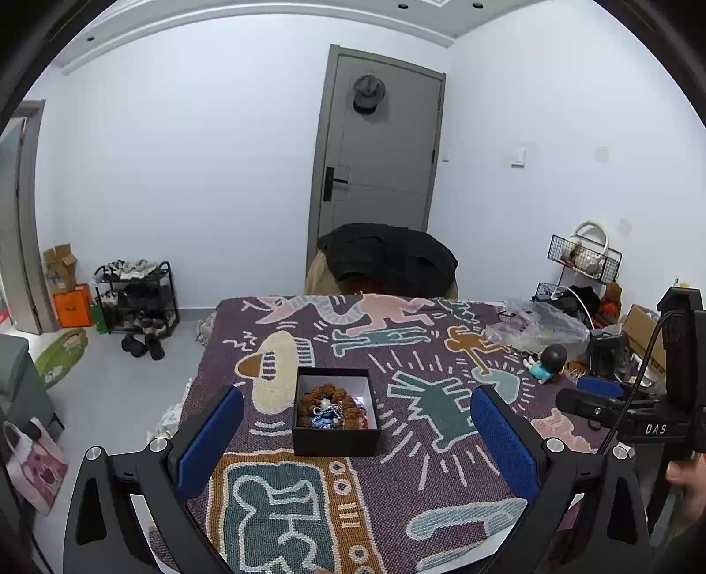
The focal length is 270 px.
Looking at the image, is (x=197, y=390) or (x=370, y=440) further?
(x=197, y=390)

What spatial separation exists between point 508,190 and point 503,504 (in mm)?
1379

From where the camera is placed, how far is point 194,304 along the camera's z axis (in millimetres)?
1805

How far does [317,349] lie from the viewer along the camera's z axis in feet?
1.711

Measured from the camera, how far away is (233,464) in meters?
0.267

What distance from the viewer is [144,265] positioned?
1427 mm

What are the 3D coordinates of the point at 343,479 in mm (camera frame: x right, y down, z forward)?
(-14, 205, 276)

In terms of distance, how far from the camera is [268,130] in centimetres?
141.3

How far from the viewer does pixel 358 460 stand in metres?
0.309

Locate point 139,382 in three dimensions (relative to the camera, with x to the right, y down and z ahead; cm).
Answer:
(-127.7, 44.4, 118.8)

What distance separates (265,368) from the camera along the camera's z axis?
0.449 m

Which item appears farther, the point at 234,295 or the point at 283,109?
the point at 234,295

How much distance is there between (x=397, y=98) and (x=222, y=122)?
1.202 metres

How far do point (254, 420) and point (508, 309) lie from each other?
0.647m

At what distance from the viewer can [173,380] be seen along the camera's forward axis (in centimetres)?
128.5

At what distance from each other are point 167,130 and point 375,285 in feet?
5.692

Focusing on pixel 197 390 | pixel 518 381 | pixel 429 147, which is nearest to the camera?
pixel 197 390

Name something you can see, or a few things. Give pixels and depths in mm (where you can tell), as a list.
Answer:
- patterned cloth [441,353]: 552 mm
- brown bead bracelet [329,400]
